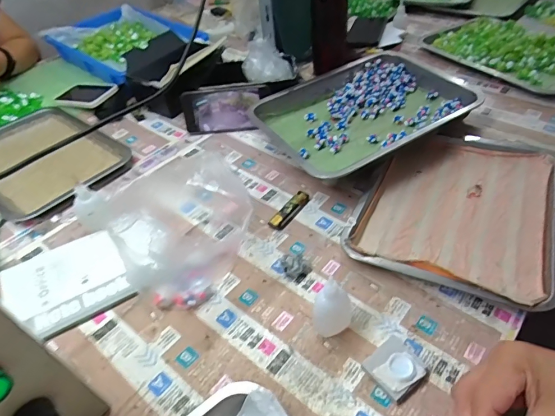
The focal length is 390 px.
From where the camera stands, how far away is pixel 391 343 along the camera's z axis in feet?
1.36

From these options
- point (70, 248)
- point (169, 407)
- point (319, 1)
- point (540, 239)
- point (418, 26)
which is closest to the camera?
point (169, 407)

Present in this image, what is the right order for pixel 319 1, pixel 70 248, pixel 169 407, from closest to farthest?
pixel 169 407 < pixel 70 248 < pixel 319 1

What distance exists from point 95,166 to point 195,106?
0.20m

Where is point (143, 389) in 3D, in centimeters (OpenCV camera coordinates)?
(-13.8, 18.8, 42.0)

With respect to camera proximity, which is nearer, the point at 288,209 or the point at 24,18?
the point at 288,209

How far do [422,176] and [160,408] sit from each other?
466mm

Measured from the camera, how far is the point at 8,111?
0.83m

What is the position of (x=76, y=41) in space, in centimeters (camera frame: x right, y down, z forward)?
(-46.5, -38.8, 95.9)

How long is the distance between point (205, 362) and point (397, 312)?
22.2 centimetres

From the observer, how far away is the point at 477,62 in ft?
2.33

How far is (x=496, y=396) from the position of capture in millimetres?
256

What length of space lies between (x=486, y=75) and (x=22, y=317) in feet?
2.61

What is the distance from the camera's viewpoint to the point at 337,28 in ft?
2.35

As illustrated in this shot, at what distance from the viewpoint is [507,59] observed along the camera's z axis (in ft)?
2.31

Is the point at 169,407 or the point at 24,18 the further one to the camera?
the point at 24,18

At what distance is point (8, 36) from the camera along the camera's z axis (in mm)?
965

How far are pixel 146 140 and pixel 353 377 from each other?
22.06 inches

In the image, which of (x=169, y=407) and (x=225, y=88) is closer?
(x=169, y=407)

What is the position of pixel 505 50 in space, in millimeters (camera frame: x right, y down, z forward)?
(432, -299, 712)

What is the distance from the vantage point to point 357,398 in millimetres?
384

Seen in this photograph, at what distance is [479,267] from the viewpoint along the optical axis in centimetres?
46.8

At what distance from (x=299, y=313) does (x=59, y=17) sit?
2166 millimetres
